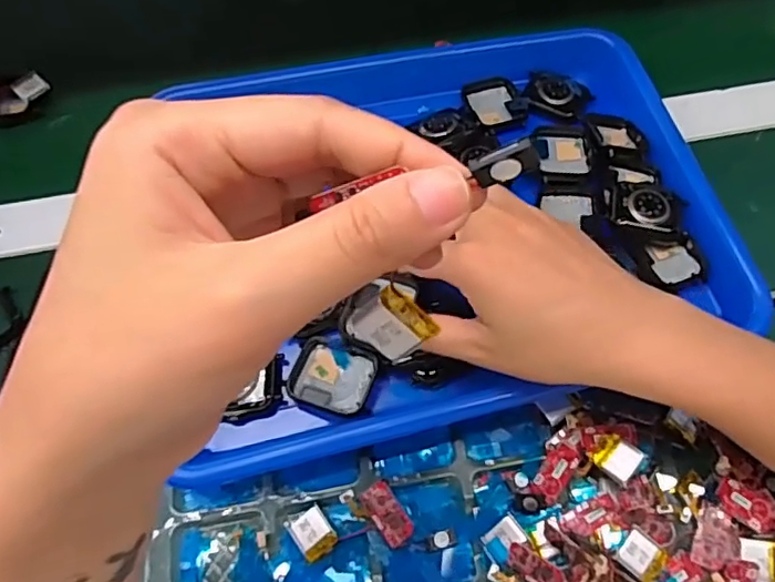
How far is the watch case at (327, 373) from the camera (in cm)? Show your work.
Edge pixels: (295, 362), (370, 396)
Actual size: about 4.3 cm
Apparent size = sqrt((370 - 295)^2 + (396 - 362)^2) = 82 px
Focal length: about 630 px
Distance from the camera = focal length * actual size / apparent size = 630 * 4.3 / 82 = 33.0 cm
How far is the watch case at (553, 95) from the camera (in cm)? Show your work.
Edge pixels: (526, 83), (586, 108)
Actual size: about 4.4 cm
Apparent size = sqrt((586 - 526)^2 + (108 - 83)^2) = 65 px
Distance from the camera = focal length * actual size / apparent size = 630 * 4.4 / 65 = 42.6 cm
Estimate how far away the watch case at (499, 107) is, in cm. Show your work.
Edge pixels: (470, 113), (524, 97)
Actual size: about 3.7 cm
Apparent size = sqrt((524 - 470)^2 + (113 - 97)^2) = 56 px
Distance from the camera = focal length * actual size / apparent size = 630 * 3.7 / 56 = 41.6 cm
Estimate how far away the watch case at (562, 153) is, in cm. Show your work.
Edge pixels: (537, 153), (593, 153)
Actual size: about 3.5 cm
Apparent size = 593 - 537 = 56 px
Distance from the camera = focal length * actual size / apparent size = 630 * 3.5 / 56 = 39.4 cm
